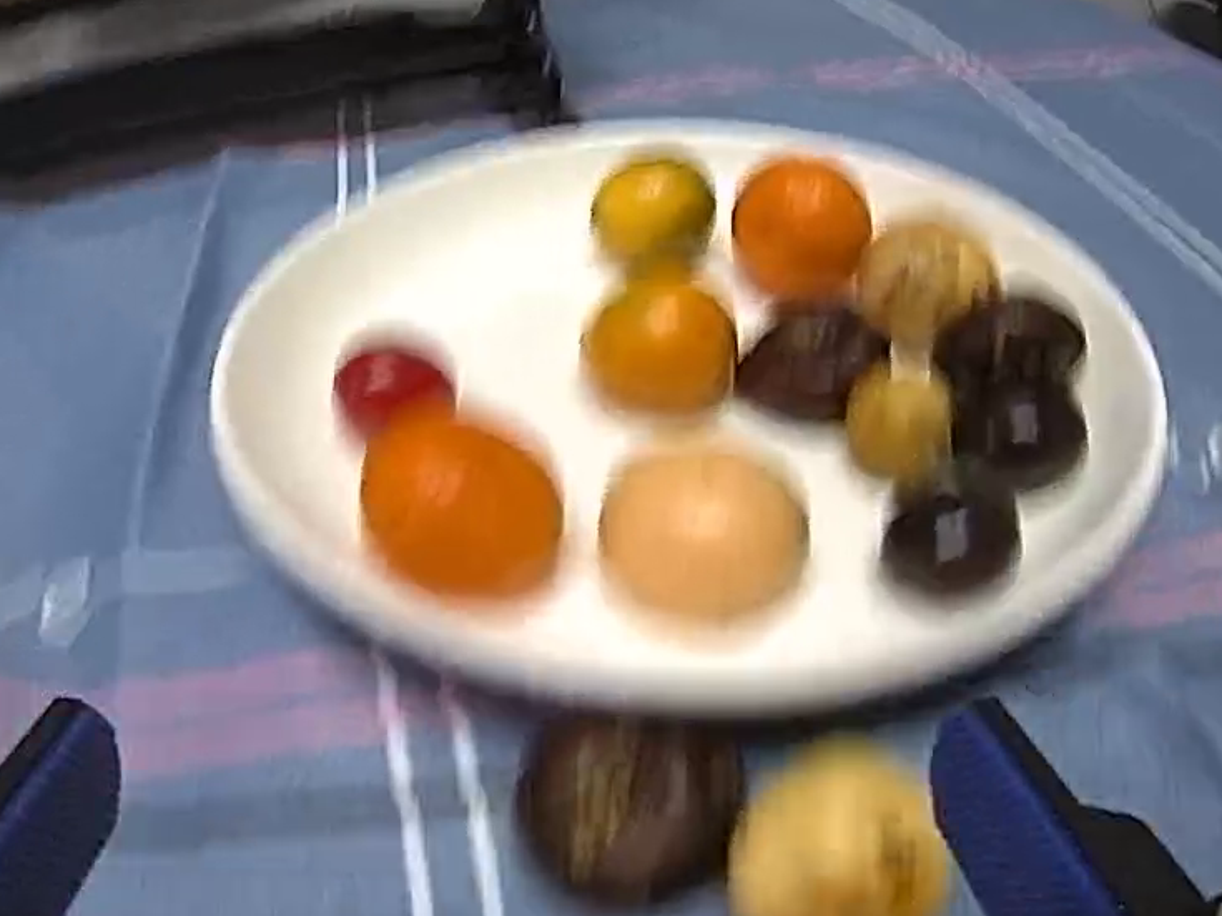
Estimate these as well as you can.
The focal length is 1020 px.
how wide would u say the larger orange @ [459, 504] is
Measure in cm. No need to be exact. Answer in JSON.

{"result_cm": 4}

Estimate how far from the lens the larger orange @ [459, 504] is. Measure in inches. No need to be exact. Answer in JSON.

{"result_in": 8}

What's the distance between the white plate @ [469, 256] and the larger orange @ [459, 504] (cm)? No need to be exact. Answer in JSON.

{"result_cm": 15}

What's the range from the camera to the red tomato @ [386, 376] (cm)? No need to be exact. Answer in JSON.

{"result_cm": 26}

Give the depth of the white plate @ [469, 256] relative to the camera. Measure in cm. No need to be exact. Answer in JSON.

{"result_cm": 34}

